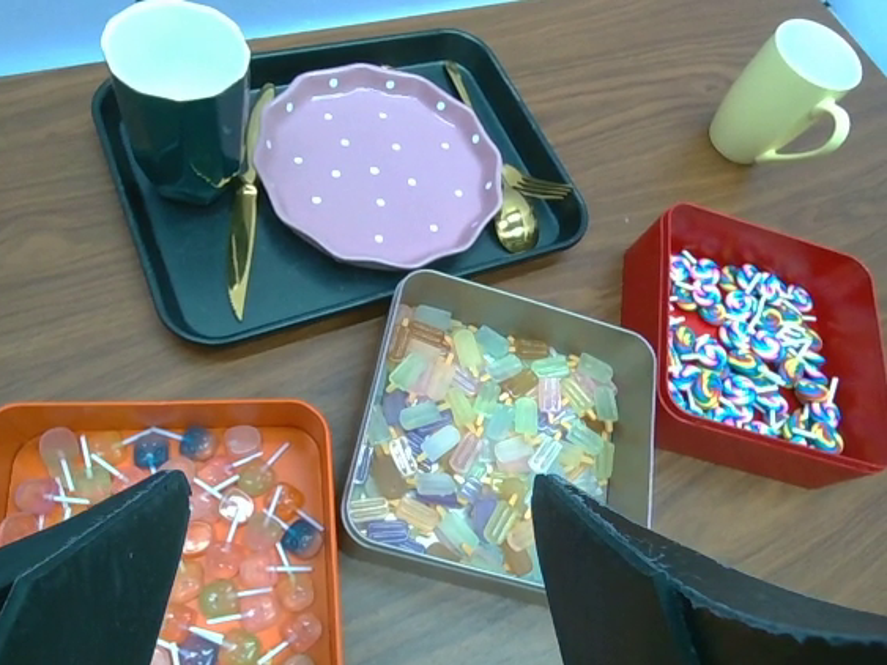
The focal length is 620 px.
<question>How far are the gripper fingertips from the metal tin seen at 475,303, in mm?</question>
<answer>300</answer>
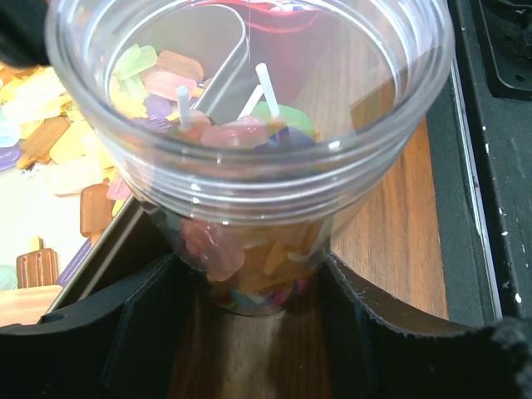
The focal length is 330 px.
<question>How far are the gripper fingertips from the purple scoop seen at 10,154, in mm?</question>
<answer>136</answer>
